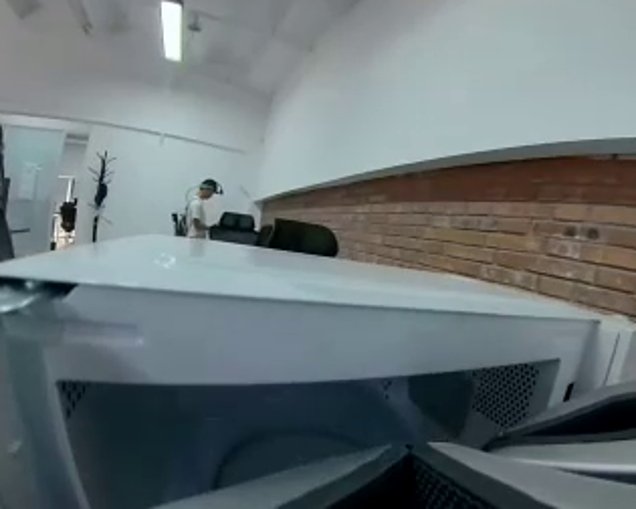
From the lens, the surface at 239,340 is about 0.10m away.
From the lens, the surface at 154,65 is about 3.85m away.
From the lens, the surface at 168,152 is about 4.10m away.
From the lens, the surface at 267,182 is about 3.88m away.
